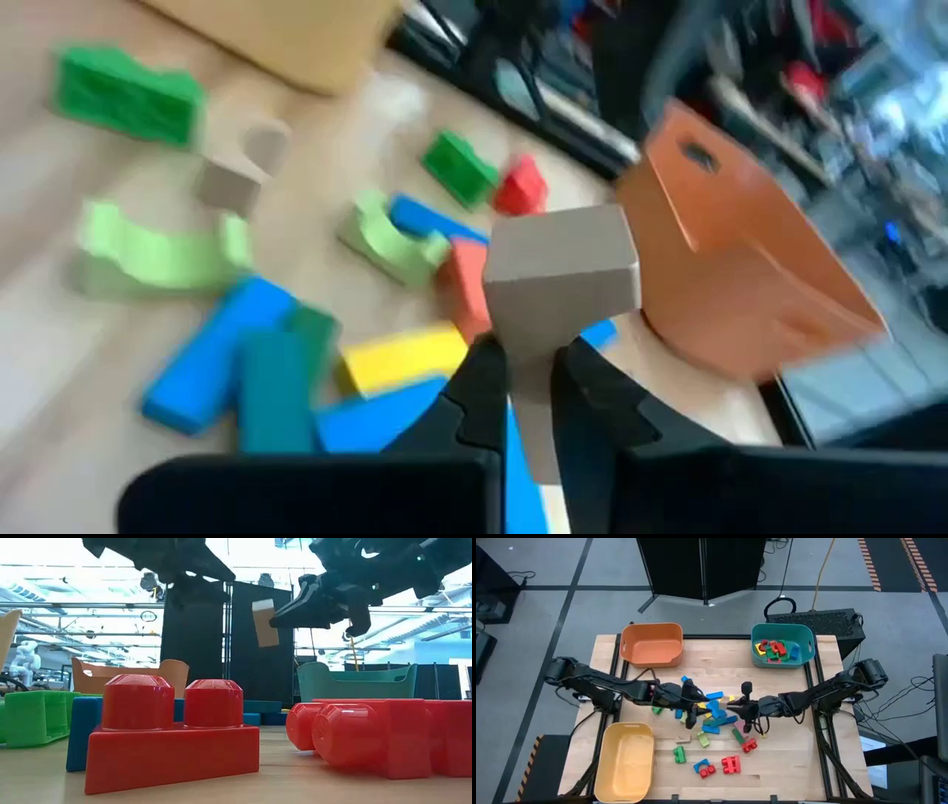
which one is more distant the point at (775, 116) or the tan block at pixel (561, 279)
The point at (775, 116).
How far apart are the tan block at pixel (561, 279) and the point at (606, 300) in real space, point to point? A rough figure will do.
Approximately 1 cm.
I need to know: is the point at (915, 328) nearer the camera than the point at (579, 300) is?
No.
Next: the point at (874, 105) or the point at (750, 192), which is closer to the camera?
The point at (750, 192).
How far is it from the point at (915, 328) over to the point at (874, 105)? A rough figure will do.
Approximately 189 cm.
